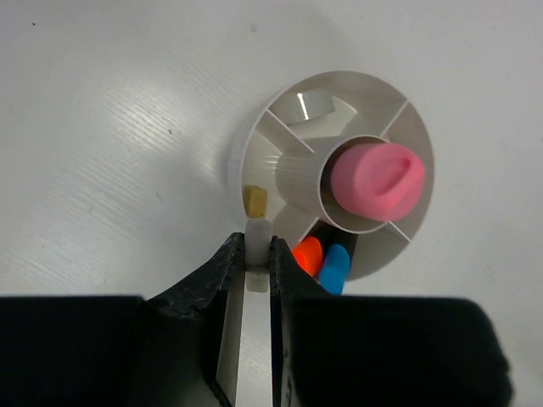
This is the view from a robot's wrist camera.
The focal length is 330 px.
From the lens, the surface at [375, 292] is about 362 millimeters away.
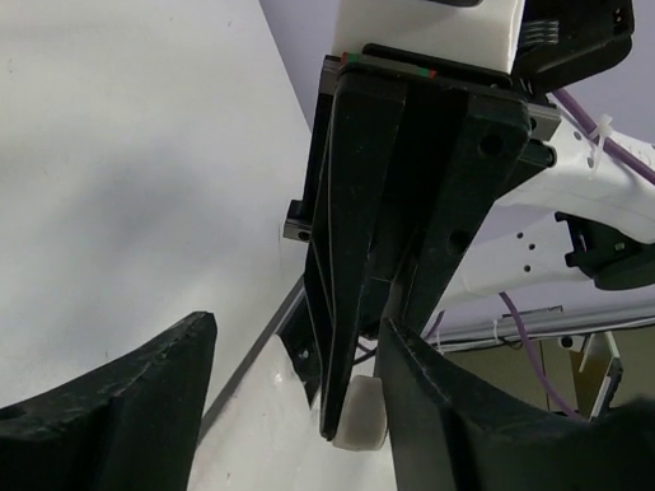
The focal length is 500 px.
From the lens, the surface at [600, 285] is about 456 millimeters away.
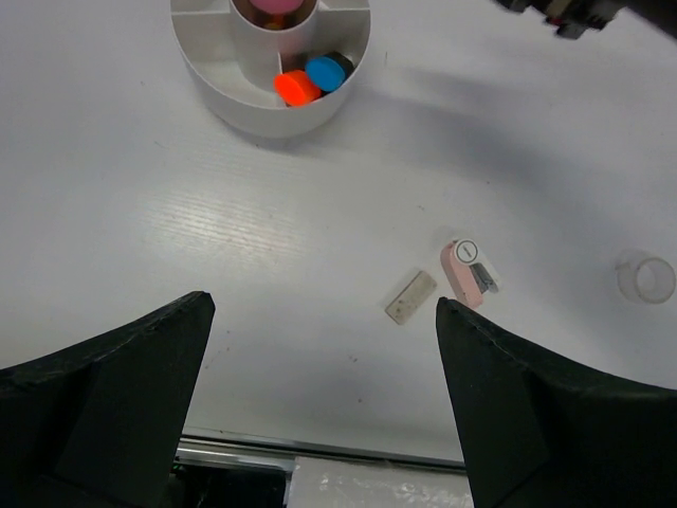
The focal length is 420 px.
From the lens, the surface at [24, 355] is about 351 millimeters away.
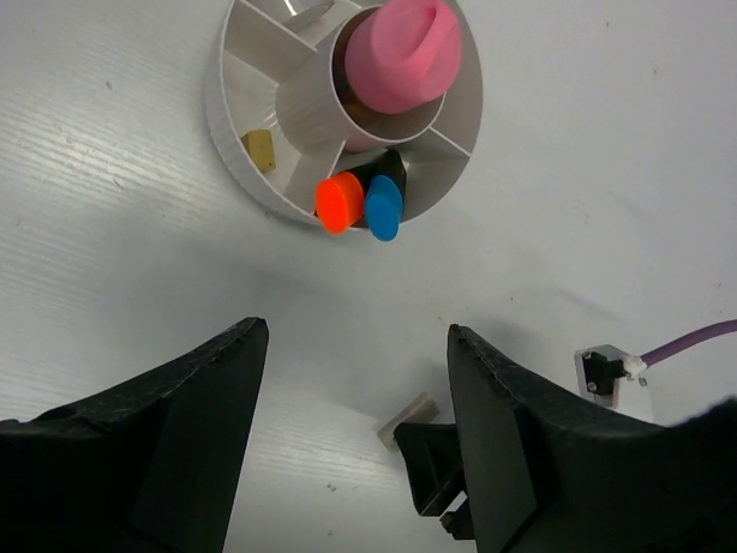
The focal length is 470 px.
From the lens, the surface at [630, 42] is about 447 millimeters away.
